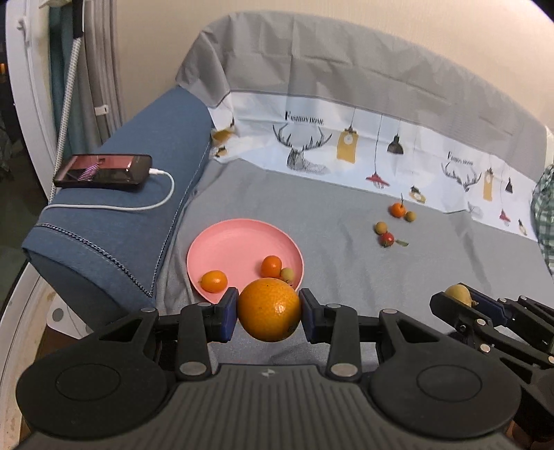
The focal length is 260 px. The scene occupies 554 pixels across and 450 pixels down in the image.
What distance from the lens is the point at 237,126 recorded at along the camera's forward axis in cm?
75.0

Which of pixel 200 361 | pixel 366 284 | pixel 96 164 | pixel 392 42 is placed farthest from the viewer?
pixel 392 42

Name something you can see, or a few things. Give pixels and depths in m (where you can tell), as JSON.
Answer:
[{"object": "oval orange kumquat", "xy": [214, 280], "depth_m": 0.394}, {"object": "small round orange citrus", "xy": [271, 265], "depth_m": 0.424}, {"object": "small red fruit", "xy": [387, 238], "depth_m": 0.535}, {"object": "grey fabric-covered sofa seat", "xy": [311, 215], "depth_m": 0.585}, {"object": "black smartphone", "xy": [103, 171], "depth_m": 0.326}, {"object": "pale yellow-green berry-sized fruit", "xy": [287, 274]}]

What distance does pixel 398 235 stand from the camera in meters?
0.570

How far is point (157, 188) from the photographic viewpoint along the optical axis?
372mm

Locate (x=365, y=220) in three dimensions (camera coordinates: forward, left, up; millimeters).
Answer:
(594, -230, 27)

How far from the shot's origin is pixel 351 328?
8.3 cm

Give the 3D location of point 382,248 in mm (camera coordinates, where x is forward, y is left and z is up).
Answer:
(536, -250, -38)

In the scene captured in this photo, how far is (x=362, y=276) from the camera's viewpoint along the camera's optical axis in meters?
0.476

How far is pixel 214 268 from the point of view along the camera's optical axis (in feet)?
1.430

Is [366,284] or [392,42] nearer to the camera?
[366,284]

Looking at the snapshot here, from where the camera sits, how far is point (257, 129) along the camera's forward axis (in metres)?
0.767

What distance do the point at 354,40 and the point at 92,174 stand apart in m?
0.773

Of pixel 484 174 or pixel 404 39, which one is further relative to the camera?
pixel 484 174

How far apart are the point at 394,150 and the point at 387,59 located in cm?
31.2

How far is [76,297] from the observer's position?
27.8 centimetres

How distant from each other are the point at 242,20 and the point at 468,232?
3.012 feet

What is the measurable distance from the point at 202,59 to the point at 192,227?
1.720ft
